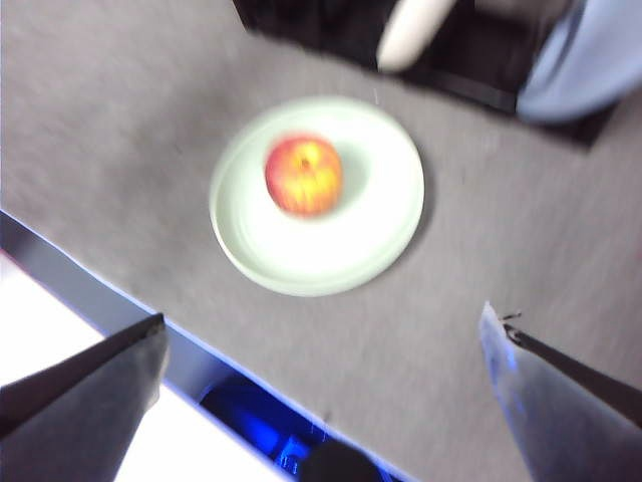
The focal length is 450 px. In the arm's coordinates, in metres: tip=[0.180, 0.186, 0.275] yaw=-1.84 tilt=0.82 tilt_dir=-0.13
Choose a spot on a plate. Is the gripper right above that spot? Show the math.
Plate: pixel (381, 222)
Where the gripper would land: (370, 408)
Gap right in the image ≈ 0.016 m
Gap up in the image ≈ 0.158 m
Image right, in the arm's axes = (cos(yaw), sin(yaw)) = (cos(-1.84), sin(-1.84)) = (-0.266, -0.964)
Image up, in the arm's axes = (-sin(yaw), cos(yaw)) = (0.964, -0.266)
Move = gap right * image right + gap up * image up = 0.016 * (-0.266, -0.964) + 0.158 * (0.964, -0.266) = (0.148, -0.057) m
Target = tip + move = (0.180, 0.186) + (0.148, -0.057) = (0.328, 0.129) m
Length of the move = sqrt(0.148^2 + (-0.057)^2) = 0.159 m
Lined up (within 0.02 m)? 0.159 >= 0.02, so no
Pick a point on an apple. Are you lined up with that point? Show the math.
Apple: pixel (303, 176)
Where the gripper would land: (370, 408)
Gap right in the image ≈ -0.047 m
Gap up in the image ≈ 0.174 m
Image right, in the arm's axes = (cos(yaw), sin(yaw)) = (cos(-1.84), sin(-1.84)) = (-0.266, -0.964)
Image up, in the arm's axes = (-sin(yaw), cos(yaw)) = (0.964, -0.266)
Move = gap right * image right + gap up * image up = -0.047 * (-0.266, -0.964) + 0.174 * (0.964, -0.266) = (0.180, -0.001) m
Target = tip + move = (0.180, 0.186) + (0.180, -0.001) = (0.360, 0.185) m
Length of the move = sqrt(0.180^2 + (-0.001)^2) = 0.180 m
Lined up (within 0.02 m)? 0.180 >= 0.02, so no
